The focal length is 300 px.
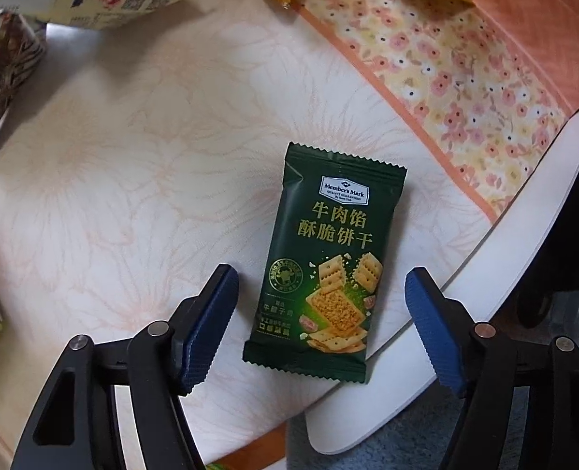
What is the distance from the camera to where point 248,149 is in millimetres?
113

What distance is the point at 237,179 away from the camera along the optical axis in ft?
0.370

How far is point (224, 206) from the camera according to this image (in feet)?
0.369

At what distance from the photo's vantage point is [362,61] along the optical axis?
0.375 ft

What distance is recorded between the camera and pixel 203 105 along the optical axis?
0.112 m

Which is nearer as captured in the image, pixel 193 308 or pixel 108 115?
pixel 193 308

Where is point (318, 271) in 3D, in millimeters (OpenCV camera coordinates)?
(10, 13, 109)

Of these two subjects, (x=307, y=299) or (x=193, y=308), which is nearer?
(x=193, y=308)

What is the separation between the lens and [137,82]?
0.361 feet

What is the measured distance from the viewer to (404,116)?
115 millimetres

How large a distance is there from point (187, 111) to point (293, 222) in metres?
0.064

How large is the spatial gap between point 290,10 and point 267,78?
4.1 cm

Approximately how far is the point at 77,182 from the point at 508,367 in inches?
6.64

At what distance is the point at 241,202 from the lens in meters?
0.113

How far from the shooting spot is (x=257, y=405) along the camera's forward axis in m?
0.110

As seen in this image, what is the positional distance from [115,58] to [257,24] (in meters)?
0.073

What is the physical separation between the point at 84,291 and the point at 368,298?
0.122m

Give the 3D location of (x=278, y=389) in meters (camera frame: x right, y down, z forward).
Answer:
(-0.006, 0.063, 0.110)

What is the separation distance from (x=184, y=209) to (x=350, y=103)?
80 millimetres

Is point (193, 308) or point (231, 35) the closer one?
point (193, 308)

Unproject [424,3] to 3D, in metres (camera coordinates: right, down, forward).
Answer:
(0.071, -0.124, 0.113)
